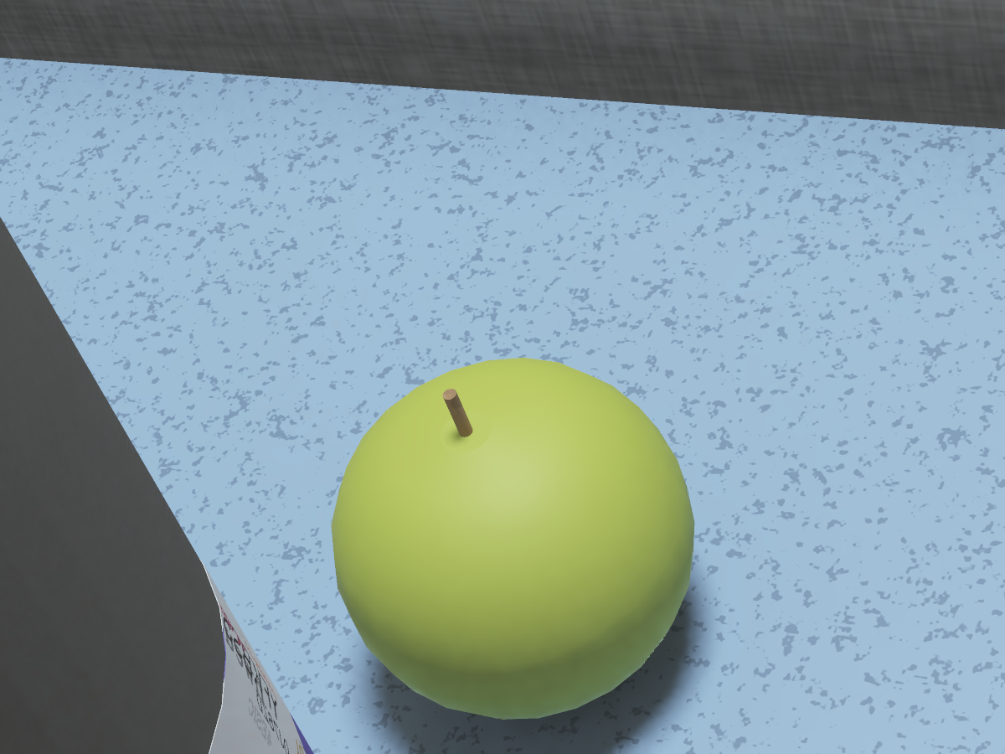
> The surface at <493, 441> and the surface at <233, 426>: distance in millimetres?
121 millimetres.
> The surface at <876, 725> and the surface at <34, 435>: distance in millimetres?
238 millimetres.
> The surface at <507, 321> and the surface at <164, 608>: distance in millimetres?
271 millimetres.
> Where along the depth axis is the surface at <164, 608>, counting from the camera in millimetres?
313 millimetres.
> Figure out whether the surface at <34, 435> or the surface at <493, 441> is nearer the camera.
The surface at <34, 435>.
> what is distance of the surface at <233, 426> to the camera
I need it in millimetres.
580 millimetres.
